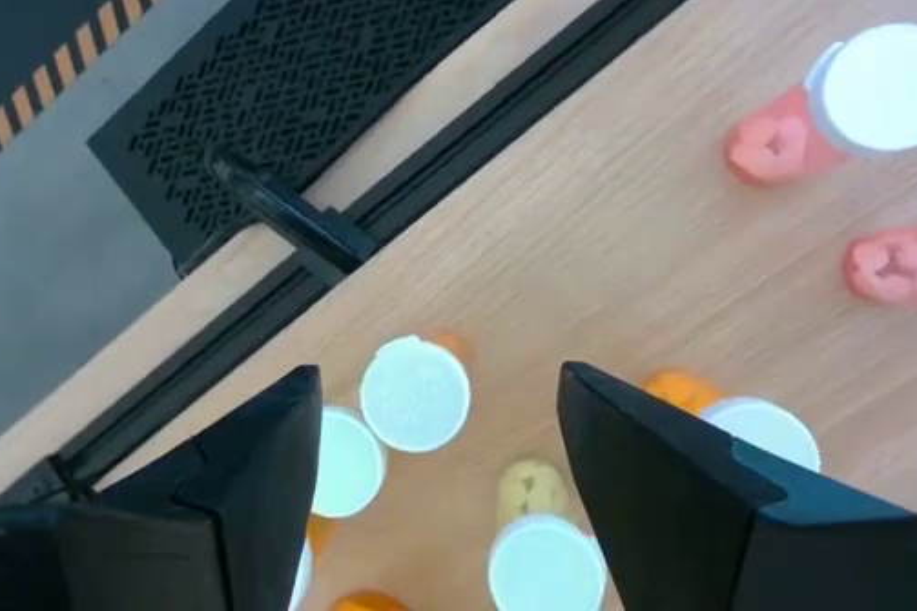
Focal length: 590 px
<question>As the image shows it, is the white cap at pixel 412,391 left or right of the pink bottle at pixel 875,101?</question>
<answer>left</answer>
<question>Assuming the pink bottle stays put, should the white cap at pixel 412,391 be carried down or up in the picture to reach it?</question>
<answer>up</answer>
